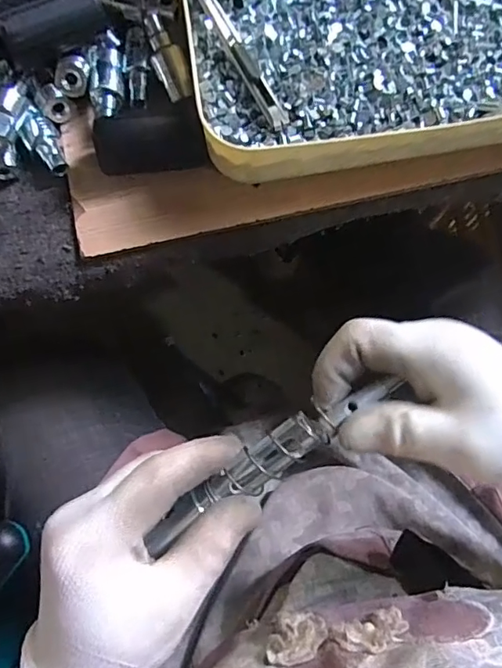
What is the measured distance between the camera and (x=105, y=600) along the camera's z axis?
21.1 centimetres

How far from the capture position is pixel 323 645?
0.231 m

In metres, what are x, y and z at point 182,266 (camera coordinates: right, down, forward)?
(-0.122, -0.122, 0.922)

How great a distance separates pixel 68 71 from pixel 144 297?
24.40 inches

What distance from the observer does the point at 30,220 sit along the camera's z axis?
323mm

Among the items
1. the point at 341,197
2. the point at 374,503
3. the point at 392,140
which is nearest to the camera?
the point at 392,140

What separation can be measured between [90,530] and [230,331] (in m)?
0.725

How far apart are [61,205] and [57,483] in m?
0.222

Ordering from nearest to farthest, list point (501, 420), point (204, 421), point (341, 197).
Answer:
point (501, 420)
point (341, 197)
point (204, 421)

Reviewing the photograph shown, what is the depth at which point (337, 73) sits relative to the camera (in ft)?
1.005

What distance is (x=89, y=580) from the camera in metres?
0.210

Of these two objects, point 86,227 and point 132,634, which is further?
point 86,227

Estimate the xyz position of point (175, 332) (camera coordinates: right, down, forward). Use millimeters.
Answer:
(-138, -2, 934)

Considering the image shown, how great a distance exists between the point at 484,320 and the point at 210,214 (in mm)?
301

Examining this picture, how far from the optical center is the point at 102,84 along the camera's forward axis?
325mm

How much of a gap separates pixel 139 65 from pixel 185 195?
3.68 inches

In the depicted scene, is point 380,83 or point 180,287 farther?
point 180,287

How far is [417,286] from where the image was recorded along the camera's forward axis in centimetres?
79.8

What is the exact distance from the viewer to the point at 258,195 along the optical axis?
1.054 ft

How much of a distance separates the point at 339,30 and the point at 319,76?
4.7cm

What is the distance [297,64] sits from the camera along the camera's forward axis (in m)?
0.308

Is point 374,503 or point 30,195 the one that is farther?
point 374,503

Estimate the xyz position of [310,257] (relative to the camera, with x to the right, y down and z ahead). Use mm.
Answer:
(101, -129, 863)
